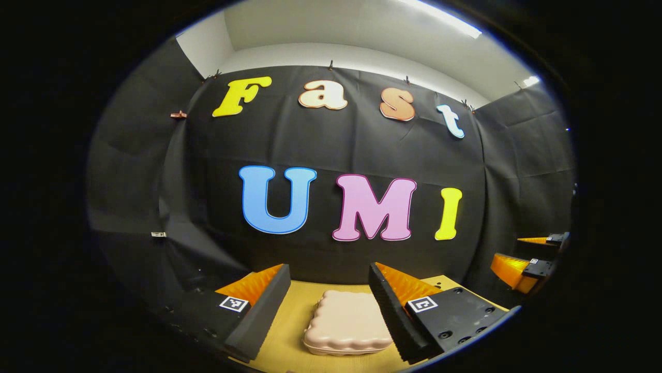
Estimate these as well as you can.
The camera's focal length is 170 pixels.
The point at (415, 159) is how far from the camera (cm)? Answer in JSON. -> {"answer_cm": 74.0}
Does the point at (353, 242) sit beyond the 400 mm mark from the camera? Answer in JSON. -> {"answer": true}
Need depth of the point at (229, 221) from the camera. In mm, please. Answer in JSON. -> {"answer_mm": 658}
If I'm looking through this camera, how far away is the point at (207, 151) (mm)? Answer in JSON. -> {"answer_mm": 645}
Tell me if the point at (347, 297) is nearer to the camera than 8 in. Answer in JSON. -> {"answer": false}
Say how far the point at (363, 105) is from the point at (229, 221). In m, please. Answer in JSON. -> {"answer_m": 0.914}
